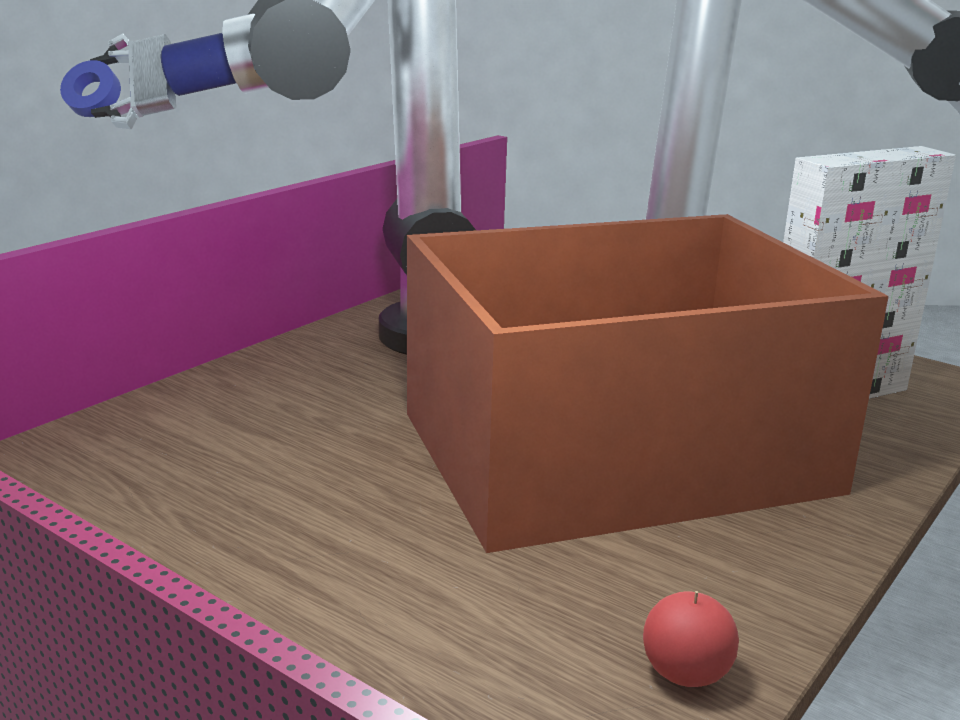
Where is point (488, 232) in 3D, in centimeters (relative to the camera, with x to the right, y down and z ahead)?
(0.9, -14.2, 115.6)

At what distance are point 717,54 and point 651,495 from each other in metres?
0.602

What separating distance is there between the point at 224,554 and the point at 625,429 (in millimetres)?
387

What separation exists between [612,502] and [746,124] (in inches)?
114.51

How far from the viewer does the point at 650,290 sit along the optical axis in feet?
4.100

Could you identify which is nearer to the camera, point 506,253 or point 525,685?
point 525,685

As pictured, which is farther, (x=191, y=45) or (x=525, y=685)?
(x=191, y=45)

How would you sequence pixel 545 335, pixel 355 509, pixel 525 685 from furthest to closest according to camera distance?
pixel 355 509
pixel 545 335
pixel 525 685

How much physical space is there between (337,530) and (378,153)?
9.098 feet

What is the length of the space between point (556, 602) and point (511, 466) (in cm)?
12.6

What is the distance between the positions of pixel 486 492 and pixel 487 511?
1.8cm

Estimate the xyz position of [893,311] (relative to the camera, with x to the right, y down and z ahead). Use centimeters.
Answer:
(50.3, -5.9, 125.9)

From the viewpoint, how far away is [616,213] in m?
3.725

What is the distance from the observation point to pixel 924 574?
2.283 m

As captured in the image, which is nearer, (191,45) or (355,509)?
(355,509)

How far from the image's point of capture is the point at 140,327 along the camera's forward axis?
1251mm

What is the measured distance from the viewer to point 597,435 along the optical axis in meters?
0.951

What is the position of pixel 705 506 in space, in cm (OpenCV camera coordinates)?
(22.3, 14.5, 102.5)

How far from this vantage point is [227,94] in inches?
138.44

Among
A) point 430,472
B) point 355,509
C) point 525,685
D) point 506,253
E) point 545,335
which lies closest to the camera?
point 525,685

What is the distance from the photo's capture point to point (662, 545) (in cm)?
98.4

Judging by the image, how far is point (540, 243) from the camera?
118.0 cm

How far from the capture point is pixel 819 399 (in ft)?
3.337
